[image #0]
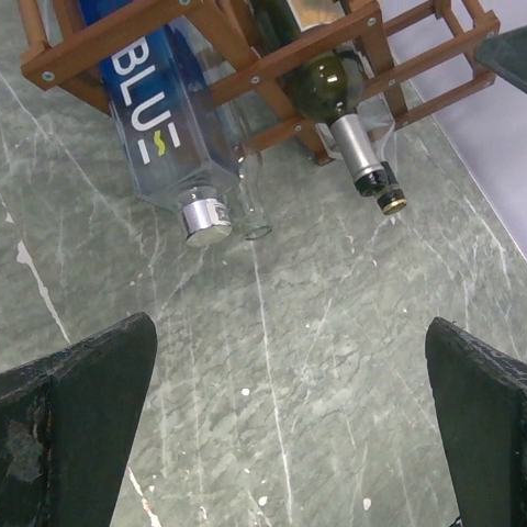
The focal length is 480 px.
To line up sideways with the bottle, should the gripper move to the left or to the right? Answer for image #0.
left
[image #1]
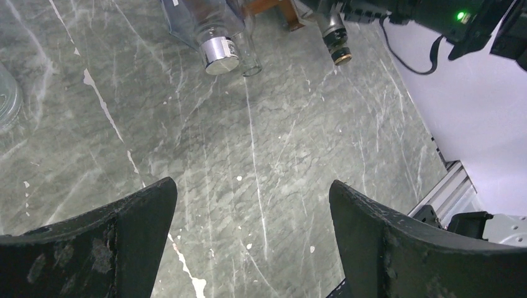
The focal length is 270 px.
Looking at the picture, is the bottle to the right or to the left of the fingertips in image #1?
left
